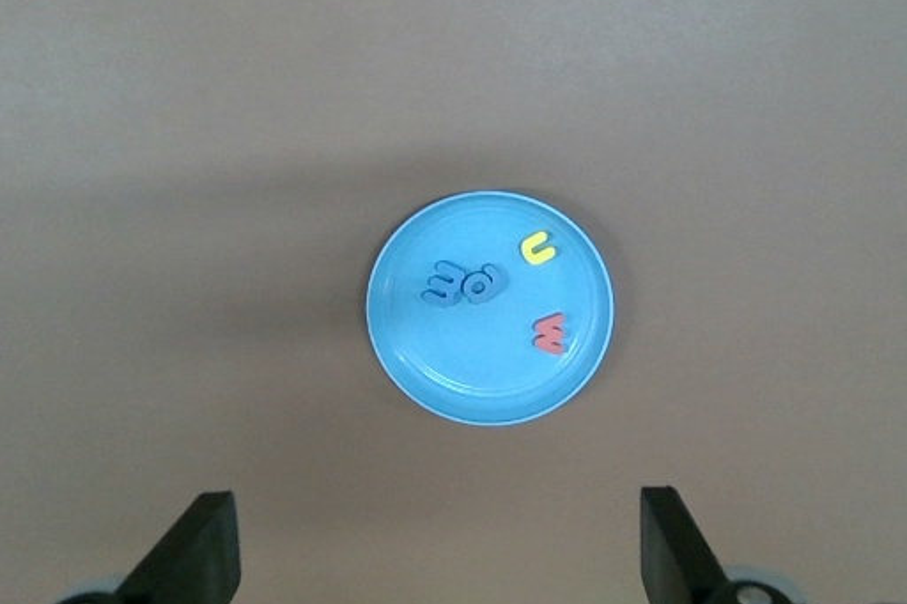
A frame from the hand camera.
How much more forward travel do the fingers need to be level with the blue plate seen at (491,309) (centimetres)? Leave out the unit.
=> 40.6
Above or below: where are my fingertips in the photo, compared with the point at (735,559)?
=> Above
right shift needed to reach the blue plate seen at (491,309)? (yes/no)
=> Yes
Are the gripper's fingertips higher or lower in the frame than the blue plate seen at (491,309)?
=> Lower
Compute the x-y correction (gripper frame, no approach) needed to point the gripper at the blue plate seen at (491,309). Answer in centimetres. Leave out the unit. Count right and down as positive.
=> 2.0, 3.8
